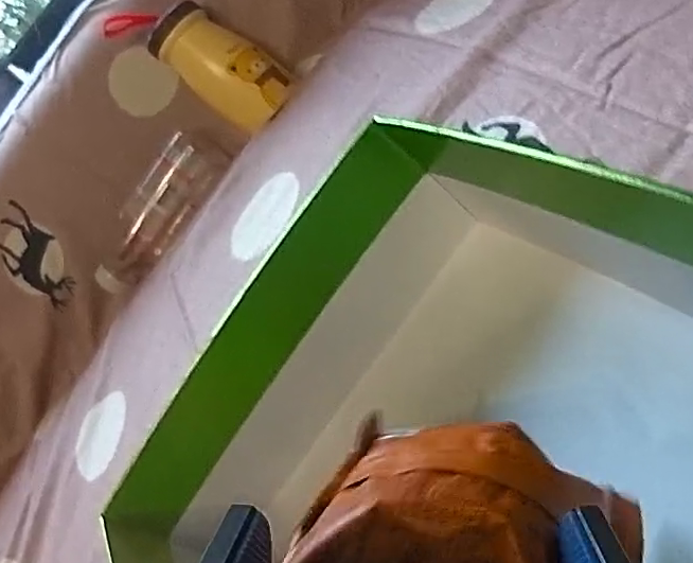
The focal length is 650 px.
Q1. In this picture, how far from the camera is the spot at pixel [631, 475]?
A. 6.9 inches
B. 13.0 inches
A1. A. 6.9 inches

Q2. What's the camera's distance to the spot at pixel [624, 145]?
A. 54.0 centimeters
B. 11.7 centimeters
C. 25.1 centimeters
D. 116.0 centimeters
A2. C. 25.1 centimeters

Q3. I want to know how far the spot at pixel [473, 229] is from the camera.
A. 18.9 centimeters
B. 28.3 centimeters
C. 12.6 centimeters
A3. B. 28.3 centimeters

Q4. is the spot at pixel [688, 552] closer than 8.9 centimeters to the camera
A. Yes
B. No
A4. B. No

